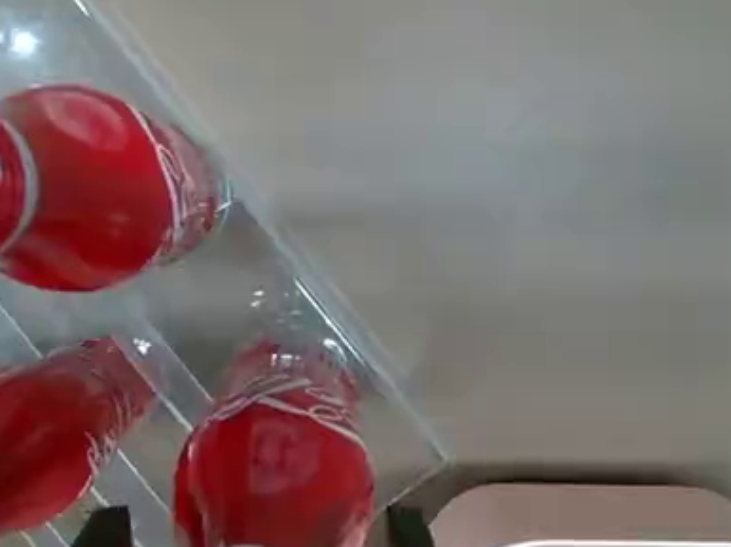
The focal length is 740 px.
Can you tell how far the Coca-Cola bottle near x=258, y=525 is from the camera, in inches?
5.5

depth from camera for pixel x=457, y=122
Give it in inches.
16.9

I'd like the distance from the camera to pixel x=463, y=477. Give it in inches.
17.8

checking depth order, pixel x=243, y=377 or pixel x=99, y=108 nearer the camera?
pixel x=99, y=108

